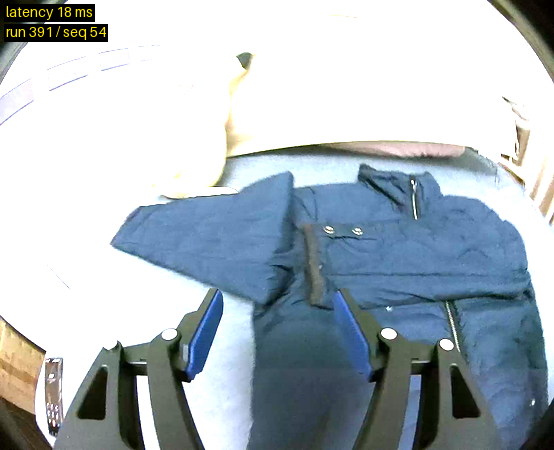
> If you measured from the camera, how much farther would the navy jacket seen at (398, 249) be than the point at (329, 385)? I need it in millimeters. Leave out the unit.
101
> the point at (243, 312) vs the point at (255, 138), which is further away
point at (255, 138)
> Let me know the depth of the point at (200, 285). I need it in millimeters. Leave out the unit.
256
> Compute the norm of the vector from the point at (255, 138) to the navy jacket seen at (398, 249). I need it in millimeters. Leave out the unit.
426
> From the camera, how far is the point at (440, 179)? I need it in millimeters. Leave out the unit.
408
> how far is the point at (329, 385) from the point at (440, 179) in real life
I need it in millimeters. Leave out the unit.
534
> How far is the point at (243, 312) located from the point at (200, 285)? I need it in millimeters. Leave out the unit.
70
